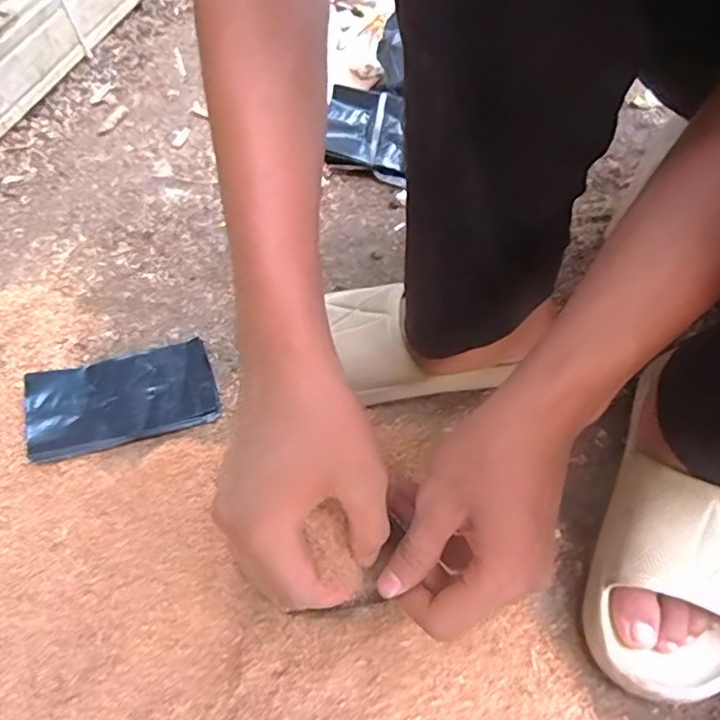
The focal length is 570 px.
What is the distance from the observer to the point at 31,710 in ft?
1.13

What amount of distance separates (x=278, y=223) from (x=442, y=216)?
0.305ft

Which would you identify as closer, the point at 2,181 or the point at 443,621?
the point at 443,621

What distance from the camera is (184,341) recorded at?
53.8 centimetres

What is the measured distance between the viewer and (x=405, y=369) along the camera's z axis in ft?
1.50

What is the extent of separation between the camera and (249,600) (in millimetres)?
387

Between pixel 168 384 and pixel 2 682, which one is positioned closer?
pixel 2 682

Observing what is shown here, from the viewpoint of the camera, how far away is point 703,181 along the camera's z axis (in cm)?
25.1

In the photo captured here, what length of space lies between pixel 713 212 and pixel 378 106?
1.513ft

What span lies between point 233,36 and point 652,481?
382mm

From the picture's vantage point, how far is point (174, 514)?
16.80 inches

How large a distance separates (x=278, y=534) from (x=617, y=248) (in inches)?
8.22

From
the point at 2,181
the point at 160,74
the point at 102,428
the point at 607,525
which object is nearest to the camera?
the point at 607,525

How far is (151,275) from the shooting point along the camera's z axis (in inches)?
22.94

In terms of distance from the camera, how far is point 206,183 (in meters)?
0.66

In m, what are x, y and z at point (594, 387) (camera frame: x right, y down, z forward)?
(0.109, 0.013, 0.264)

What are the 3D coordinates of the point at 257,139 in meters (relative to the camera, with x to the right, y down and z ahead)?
(-0.050, -0.107, 0.274)

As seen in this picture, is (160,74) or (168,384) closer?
(168,384)

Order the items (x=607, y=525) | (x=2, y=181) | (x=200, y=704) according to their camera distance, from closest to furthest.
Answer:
(x=200, y=704) → (x=607, y=525) → (x=2, y=181)

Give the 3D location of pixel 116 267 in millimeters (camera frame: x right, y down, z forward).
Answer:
(-250, -95, 582)

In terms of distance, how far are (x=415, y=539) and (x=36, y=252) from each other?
0.52 metres

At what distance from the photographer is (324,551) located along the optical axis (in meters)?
0.30

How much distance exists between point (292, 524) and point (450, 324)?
0.17 meters
